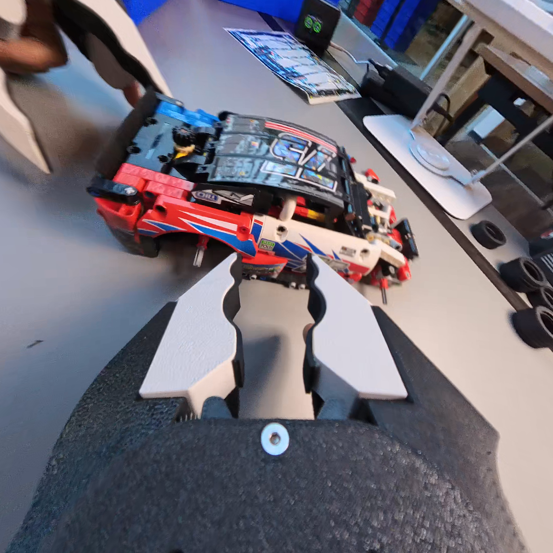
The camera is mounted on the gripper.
(1) What distance is the spot at (x=360, y=114) from the camera at?
Solution: 392 millimeters.
(2) Looking at this photo, what's the depth of the spot at (x=191, y=389)?
Solution: 63 millimeters.
(3) Tell which is farther away: the spot at (x=522, y=205) or the spot at (x=148, y=25).
Solution: The spot at (x=522, y=205).
(4) How far is the spot at (x=547, y=220) from where the picture was taken?
Solution: 2351 millimeters.
